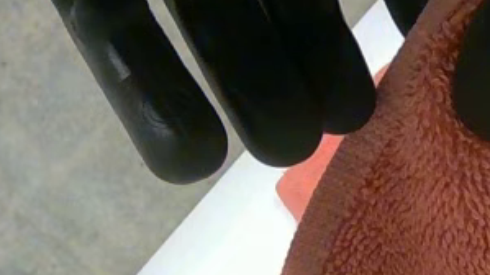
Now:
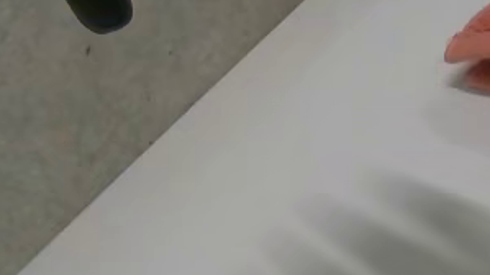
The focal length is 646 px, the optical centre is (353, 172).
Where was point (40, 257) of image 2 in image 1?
[194, 213]
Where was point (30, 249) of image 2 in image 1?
[185, 207]
